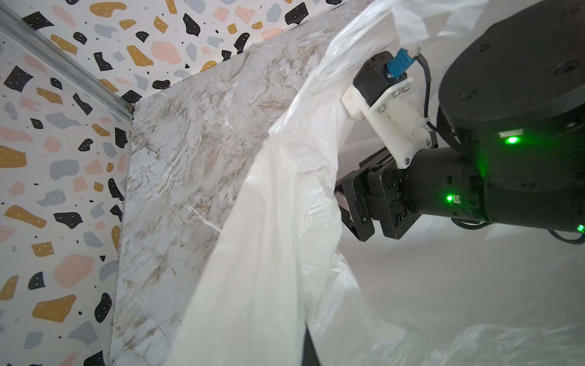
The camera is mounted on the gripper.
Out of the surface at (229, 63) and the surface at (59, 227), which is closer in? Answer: surface at (59, 227)
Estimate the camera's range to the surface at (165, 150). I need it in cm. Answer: 47.1
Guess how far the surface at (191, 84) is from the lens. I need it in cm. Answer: 52.9
